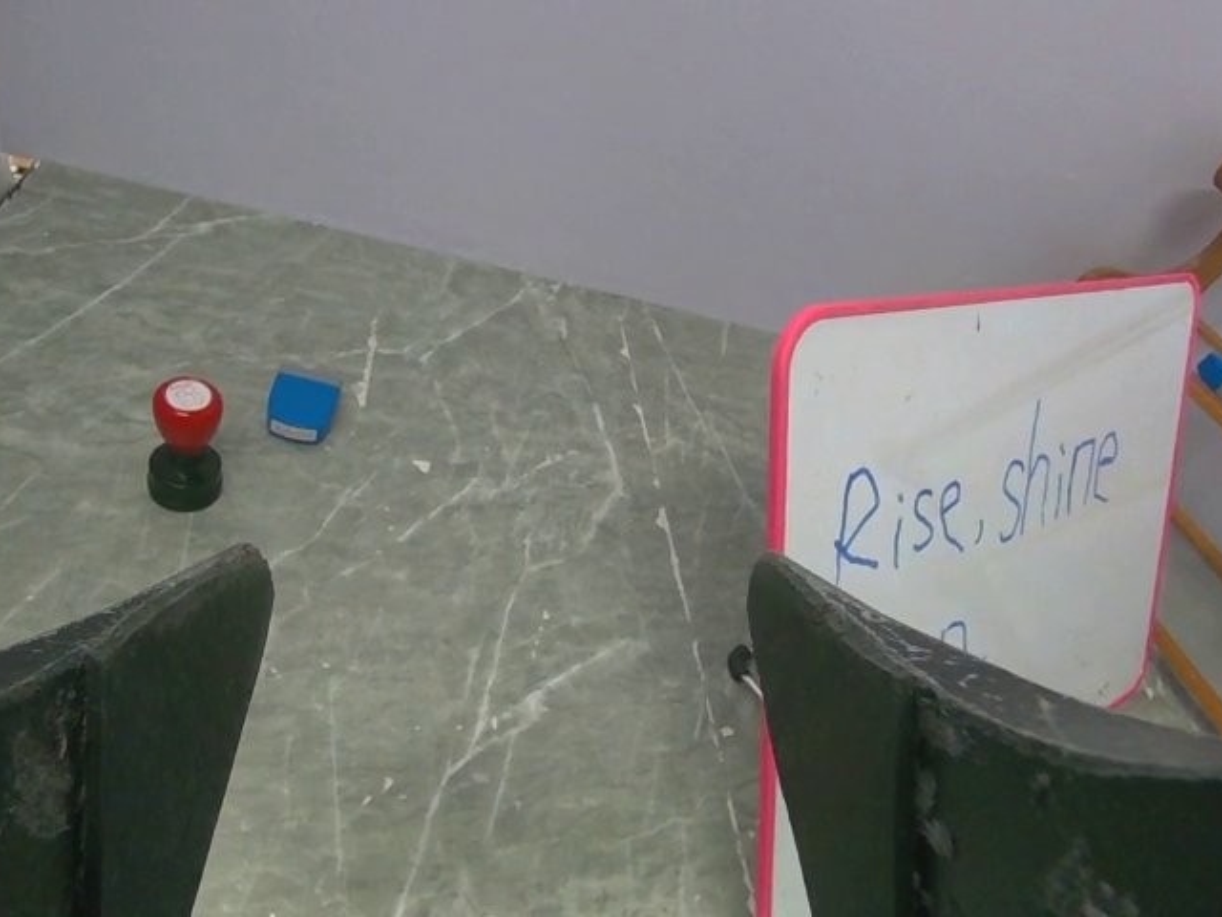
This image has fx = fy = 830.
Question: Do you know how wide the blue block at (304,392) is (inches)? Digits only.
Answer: 1.7

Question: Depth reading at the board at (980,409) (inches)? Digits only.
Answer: 15.7

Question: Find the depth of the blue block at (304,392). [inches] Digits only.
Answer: 21.5

